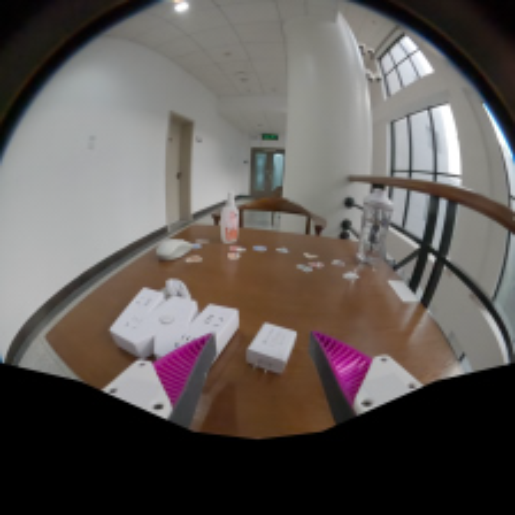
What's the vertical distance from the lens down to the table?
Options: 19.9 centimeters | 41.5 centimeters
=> 19.9 centimeters
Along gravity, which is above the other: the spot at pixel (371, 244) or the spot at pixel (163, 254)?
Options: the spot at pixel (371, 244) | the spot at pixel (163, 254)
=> the spot at pixel (371, 244)
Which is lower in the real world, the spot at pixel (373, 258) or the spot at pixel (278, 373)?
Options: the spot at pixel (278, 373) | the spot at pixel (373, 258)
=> the spot at pixel (278, 373)
